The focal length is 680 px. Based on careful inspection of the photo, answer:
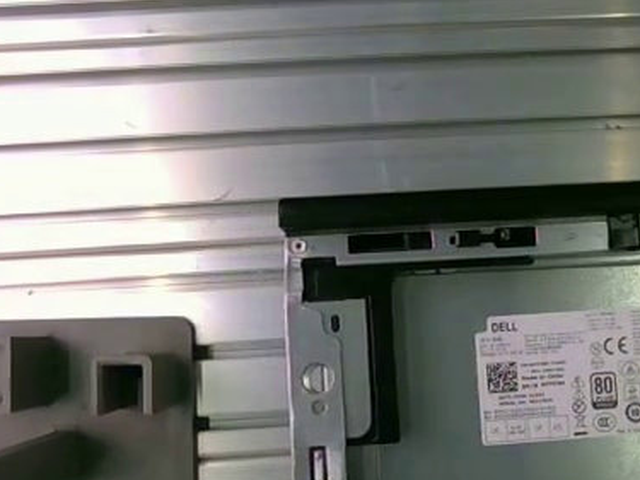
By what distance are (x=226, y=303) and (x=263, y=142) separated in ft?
0.307

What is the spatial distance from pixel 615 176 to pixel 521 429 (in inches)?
8.64

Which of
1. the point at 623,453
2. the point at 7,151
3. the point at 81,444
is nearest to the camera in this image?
the point at 623,453

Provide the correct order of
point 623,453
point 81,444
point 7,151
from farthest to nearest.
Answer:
point 7,151 > point 81,444 > point 623,453

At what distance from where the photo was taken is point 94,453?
37.4 cm

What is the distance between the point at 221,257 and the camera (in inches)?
15.32

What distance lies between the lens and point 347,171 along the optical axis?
390 millimetres

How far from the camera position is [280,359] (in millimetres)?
379

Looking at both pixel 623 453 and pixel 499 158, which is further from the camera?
pixel 499 158

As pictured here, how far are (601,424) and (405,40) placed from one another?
0.259m

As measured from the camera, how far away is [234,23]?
405 millimetres

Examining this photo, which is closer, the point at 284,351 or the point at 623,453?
the point at 623,453

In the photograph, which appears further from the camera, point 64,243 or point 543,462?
point 64,243

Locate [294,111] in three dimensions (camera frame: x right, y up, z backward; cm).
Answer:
(-1.4, 7.2, -39.7)

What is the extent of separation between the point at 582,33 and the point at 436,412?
27.5 centimetres

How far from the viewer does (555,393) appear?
21.5cm

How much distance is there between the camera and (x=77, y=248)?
1.298ft

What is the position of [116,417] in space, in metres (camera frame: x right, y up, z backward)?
(-0.111, -0.098, -0.376)

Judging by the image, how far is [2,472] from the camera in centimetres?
29.7

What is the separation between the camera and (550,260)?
8.54 inches

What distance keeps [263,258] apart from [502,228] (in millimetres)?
197

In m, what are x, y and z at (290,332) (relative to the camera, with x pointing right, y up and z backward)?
(-0.009, -0.029, -0.210)

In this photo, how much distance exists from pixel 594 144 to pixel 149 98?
0.257 meters
